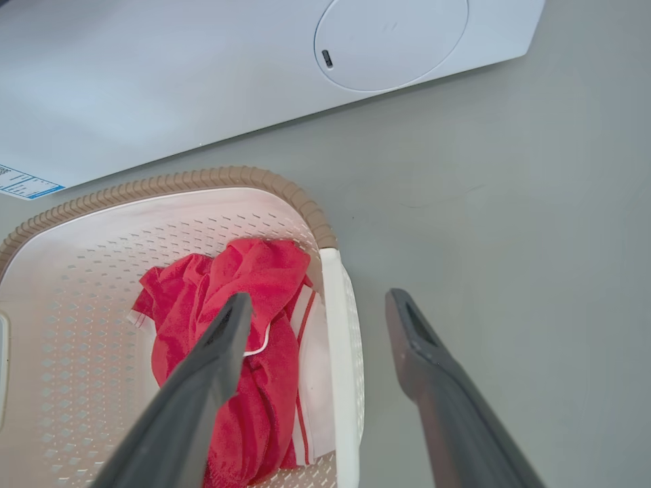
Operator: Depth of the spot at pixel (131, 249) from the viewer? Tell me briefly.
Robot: The camera sees the spot at pixel (131, 249) at a depth of 29.7 cm.
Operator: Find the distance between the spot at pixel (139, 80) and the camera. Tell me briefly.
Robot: From the viewpoint of this photo, the spot at pixel (139, 80) is 26.1 cm away.
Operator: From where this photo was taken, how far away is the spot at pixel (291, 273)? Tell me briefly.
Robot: In this image, the depth of the spot at pixel (291, 273) is roughly 26.2 cm.
